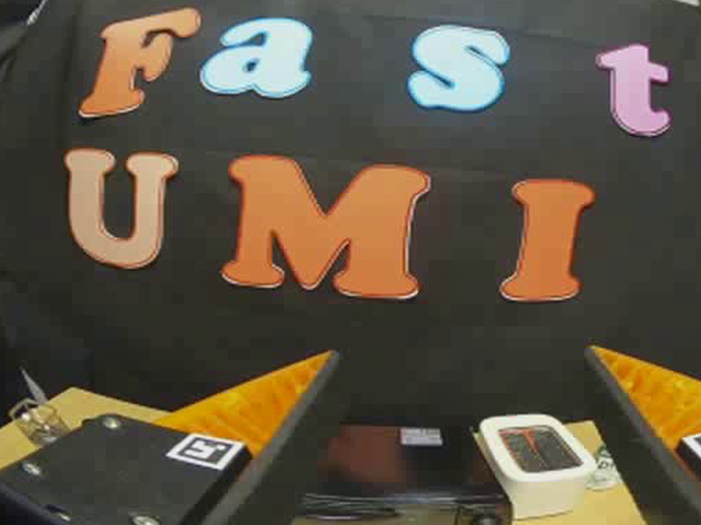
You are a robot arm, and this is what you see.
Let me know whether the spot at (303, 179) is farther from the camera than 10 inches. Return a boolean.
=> True
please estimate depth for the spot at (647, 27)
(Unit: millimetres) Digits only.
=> 747
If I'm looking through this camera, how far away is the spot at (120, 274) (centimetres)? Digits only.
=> 88.1
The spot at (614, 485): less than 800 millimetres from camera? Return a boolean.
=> True
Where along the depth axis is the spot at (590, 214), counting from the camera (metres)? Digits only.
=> 0.788
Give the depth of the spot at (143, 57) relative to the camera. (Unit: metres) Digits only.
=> 0.842
